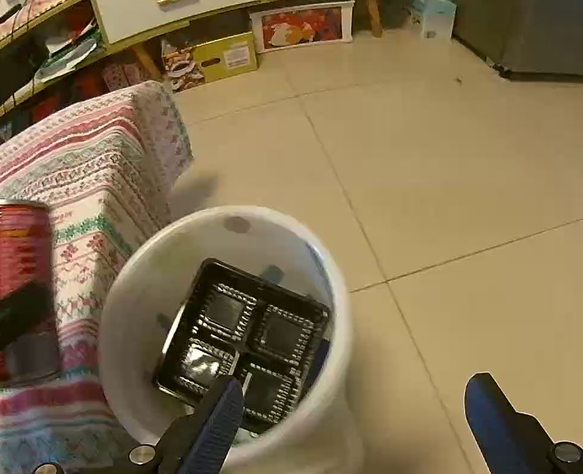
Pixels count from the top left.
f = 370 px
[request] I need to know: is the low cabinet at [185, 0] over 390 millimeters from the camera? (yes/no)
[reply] Yes
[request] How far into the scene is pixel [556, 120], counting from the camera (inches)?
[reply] 31.9 inches
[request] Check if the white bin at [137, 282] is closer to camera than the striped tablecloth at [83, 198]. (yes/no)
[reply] Yes
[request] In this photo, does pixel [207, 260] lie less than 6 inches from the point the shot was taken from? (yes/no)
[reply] No
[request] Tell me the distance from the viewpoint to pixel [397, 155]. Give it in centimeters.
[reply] 75.1 centimeters
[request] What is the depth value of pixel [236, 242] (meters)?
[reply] 0.297 meters
